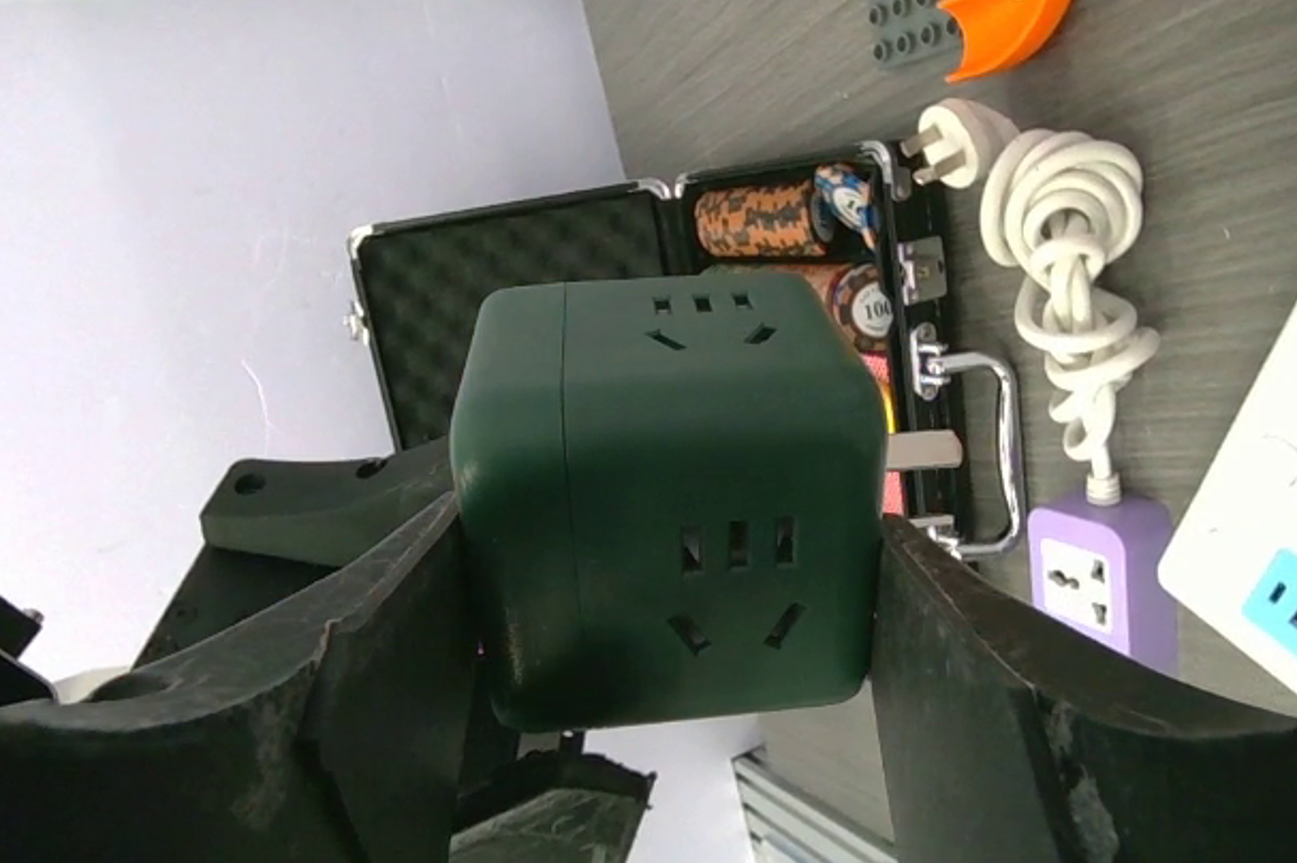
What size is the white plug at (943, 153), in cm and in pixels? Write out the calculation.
Physical size ≈ 3.6 cm
Endpoints: (920, 182), (984, 107)
Size in the image = √((984 − 920)² + (182 − 107)²) = 99 px
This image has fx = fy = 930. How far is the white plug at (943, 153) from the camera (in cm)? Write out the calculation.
Distance from the camera = focal length × physical size / size in the image = 930 × 3.6 / 99 = 33.8 cm
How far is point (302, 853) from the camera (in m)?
0.08
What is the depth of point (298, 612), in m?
0.10
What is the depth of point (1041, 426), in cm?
42.1
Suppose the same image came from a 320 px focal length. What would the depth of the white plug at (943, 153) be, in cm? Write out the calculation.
Distance from the camera = focal length × physical size / size in the image = 320 × 3.6 / 99 = 11.6 cm
